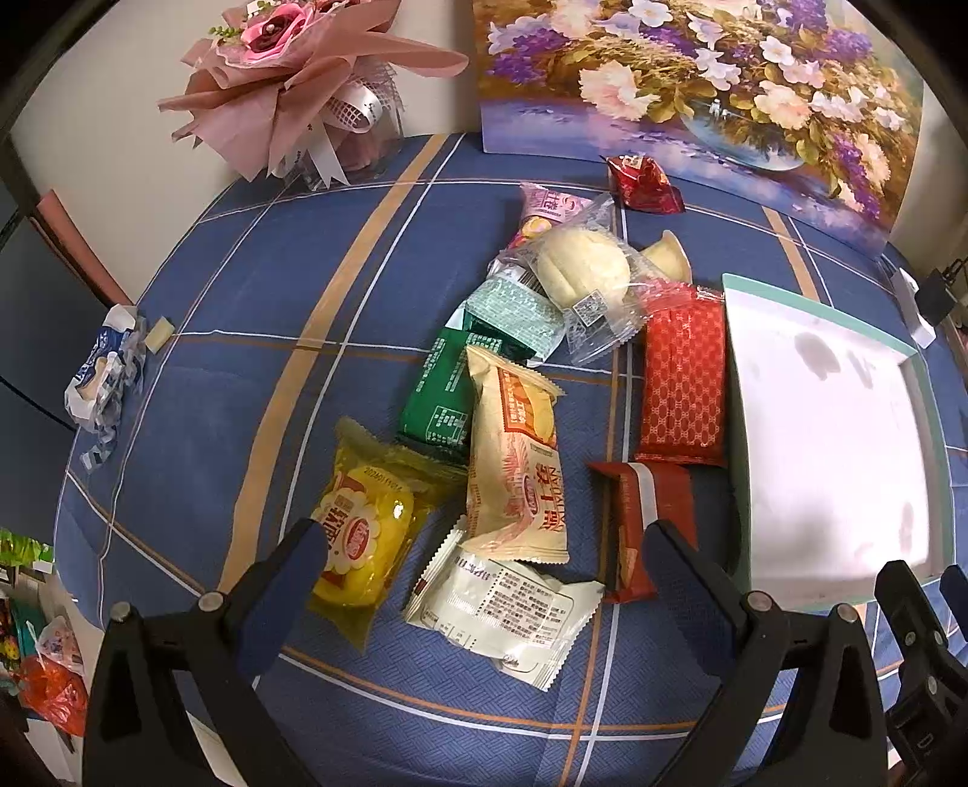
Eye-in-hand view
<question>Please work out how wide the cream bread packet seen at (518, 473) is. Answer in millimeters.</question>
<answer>45</answer>
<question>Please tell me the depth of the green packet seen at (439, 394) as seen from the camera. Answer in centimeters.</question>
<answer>20.9</answer>
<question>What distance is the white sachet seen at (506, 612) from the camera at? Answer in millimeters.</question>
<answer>162</answer>
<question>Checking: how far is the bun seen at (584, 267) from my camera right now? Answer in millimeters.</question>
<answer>200</answer>
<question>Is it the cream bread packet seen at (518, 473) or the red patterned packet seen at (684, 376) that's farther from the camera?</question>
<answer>red patterned packet</answer>
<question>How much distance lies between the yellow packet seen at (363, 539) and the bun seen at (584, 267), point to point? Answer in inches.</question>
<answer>7.6</answer>
